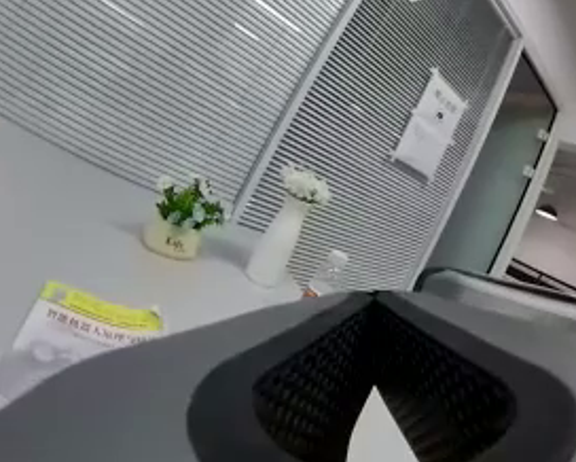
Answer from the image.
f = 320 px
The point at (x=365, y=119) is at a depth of 125.6 cm.
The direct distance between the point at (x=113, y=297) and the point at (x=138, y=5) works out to 83.7 cm.
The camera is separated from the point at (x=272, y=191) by 124.4 cm.
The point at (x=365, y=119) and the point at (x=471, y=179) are 100.8 cm apart.
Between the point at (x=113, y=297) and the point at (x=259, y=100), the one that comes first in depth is the point at (x=113, y=297).
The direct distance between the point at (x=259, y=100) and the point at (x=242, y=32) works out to 24.5 cm.
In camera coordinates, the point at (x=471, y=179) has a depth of 179.3 cm.
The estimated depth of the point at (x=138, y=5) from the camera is 81.2 cm.
